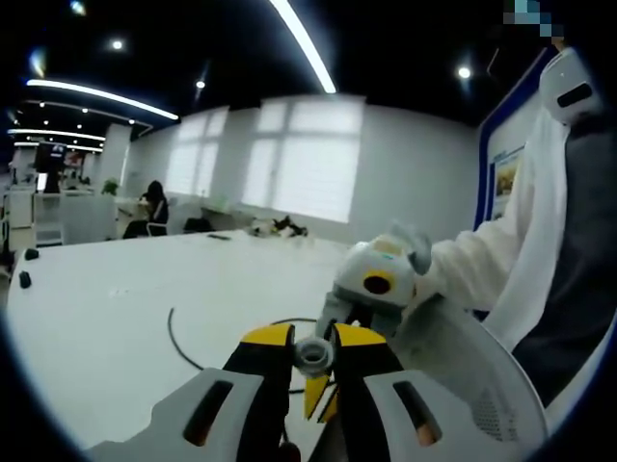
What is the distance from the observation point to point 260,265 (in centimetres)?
94.1

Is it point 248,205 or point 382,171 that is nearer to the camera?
point 382,171

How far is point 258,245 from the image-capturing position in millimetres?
1316

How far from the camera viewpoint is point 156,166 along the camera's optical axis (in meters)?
3.046

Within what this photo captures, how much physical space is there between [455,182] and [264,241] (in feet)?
6.976

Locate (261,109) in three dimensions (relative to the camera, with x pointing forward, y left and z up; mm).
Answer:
(2424, 692, 1752)

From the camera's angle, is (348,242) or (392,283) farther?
(348,242)

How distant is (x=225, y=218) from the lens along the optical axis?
222.5 cm

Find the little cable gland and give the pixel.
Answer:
(313, 357)

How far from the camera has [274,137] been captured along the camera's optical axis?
240.8 centimetres

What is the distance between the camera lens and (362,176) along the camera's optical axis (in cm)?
216.9

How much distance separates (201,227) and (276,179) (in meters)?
1.257

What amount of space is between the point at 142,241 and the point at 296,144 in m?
2.029

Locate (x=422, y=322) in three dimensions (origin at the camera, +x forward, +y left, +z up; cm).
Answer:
(24.5, -16.3, -13.0)

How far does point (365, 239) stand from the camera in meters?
2.239

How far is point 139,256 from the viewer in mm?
645

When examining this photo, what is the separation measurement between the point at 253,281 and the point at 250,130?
2.466 metres

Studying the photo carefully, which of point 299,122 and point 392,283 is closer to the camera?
point 392,283
